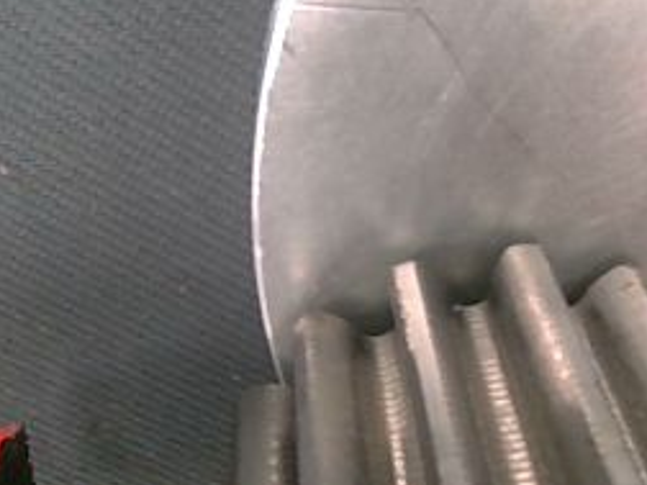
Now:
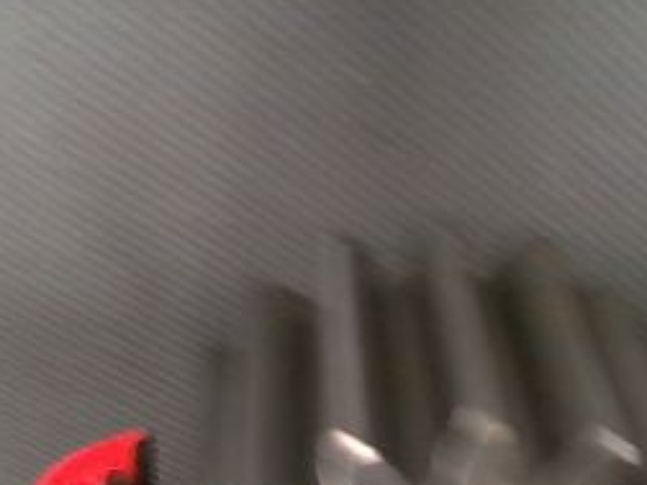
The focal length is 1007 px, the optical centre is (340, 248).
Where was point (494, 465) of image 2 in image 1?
moved
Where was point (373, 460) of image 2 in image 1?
moved
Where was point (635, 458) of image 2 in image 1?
on the gripper
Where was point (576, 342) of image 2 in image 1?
on the gripper
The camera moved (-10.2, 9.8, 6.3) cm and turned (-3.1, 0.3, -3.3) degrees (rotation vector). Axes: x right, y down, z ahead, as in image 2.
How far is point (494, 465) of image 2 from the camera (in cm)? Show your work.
Match in image 1: it moved, so can't triangulate
Estimated depth: about 7.4 cm
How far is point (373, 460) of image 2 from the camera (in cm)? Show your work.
Match in image 1: it moved, so can't triangulate
Estimated depth: about 7.3 cm
